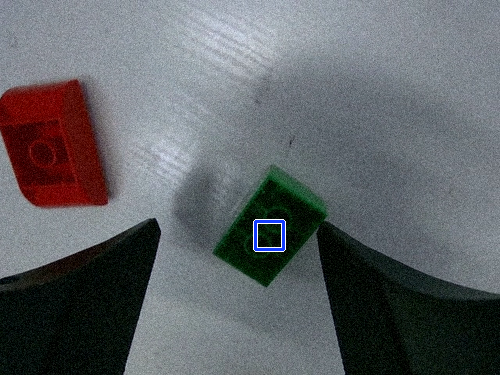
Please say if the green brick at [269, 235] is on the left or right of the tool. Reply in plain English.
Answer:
Hmm, right.
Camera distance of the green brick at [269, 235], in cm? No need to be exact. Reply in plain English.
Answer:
The depth is 14 centimeters.
